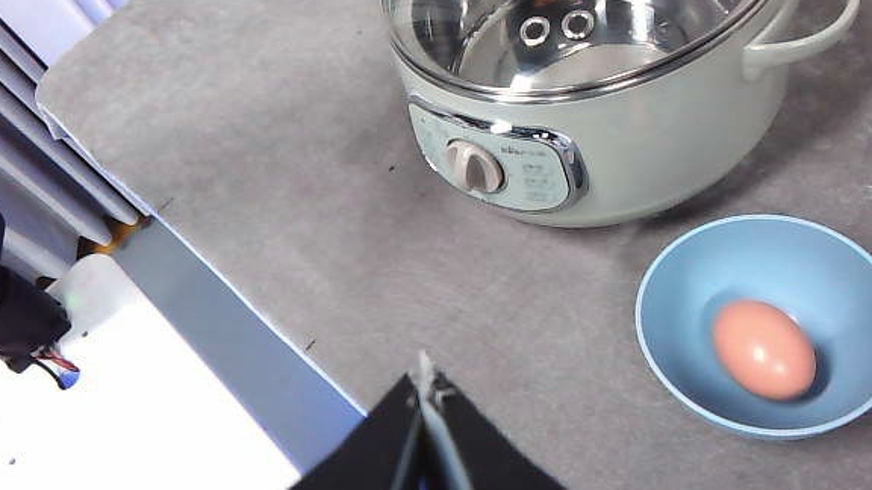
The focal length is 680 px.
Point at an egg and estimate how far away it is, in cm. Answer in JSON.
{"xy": [765, 348], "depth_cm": 35.3}
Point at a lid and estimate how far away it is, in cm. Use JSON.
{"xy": [498, 12], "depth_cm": 48.1}
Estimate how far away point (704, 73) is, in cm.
34.2
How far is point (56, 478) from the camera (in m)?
0.493
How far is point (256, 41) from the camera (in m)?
0.689
